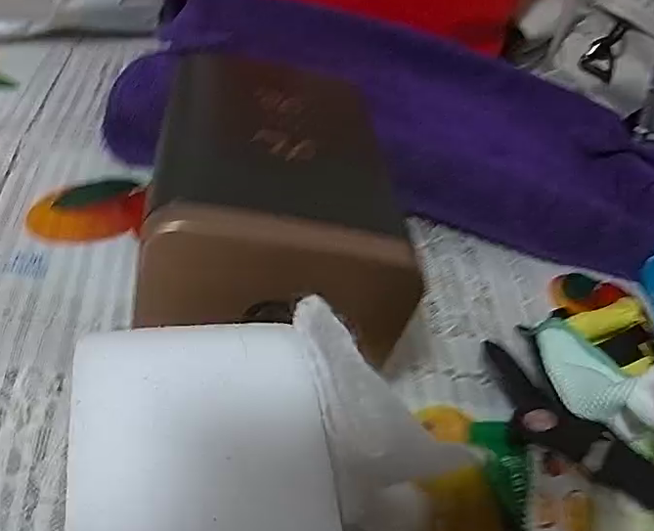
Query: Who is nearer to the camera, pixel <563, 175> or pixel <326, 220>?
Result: In the depth comparison of pixel <563, 175> and pixel <326, 220>, the closer one is pixel <326, 220>.
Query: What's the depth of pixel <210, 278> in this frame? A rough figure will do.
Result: Pixel <210, 278> has a depth from the camera of 16 cm.
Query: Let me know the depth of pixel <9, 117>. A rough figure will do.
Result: In this image, the depth of pixel <9, 117> is roughly 27 cm.
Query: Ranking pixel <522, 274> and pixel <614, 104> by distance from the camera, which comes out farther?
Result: Seen from the camera, of pixel <522, 274> and pixel <614, 104> the further one is pixel <614, 104>.
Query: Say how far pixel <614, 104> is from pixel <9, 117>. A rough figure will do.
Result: Going straight from pixel <614, 104> to pixel <9, 117> covers 47 cm.
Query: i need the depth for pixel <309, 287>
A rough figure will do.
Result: The camera depth at pixel <309, 287> is 16 cm.
